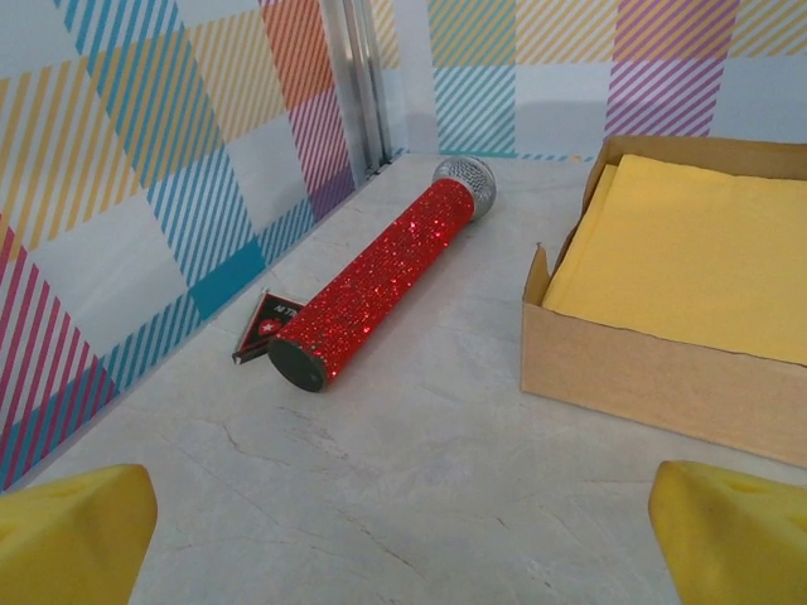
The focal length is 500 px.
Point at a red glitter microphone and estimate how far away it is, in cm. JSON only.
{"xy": [309, 352], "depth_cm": 24.8}
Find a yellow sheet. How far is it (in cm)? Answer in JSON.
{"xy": [685, 252], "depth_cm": 27.4}
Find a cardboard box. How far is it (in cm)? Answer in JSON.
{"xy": [744, 402], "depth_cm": 18.9}
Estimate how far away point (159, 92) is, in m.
0.350
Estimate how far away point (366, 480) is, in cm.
22.2
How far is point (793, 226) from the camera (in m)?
0.280
